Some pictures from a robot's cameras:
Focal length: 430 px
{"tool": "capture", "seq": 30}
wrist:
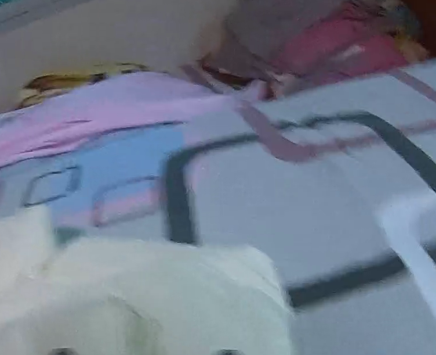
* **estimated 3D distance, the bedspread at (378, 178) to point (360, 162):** 3.0cm
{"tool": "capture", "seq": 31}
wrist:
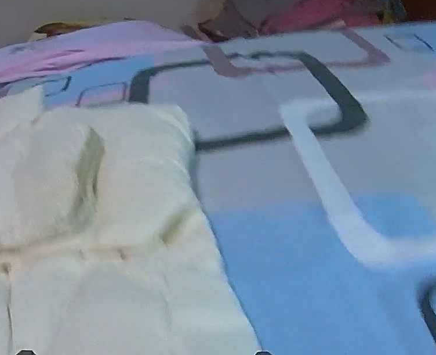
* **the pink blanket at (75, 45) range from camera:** 79.0cm
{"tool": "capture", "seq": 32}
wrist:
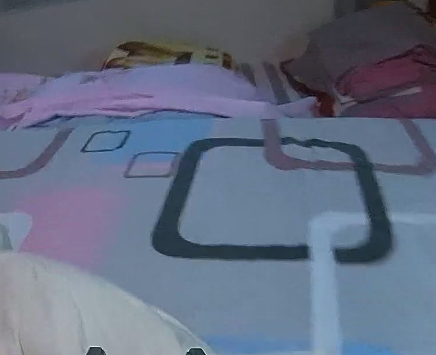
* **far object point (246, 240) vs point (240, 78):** point (240, 78)
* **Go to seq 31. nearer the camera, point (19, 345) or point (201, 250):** point (19, 345)
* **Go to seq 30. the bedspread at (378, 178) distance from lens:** 35.3cm
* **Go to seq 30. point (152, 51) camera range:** 169.3cm
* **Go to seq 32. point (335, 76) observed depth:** 136.7cm
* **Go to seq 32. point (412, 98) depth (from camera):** 120.4cm
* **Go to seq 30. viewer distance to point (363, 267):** 27.2cm
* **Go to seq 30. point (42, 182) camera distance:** 46.6cm
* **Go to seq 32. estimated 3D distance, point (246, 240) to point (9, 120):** 59.9cm
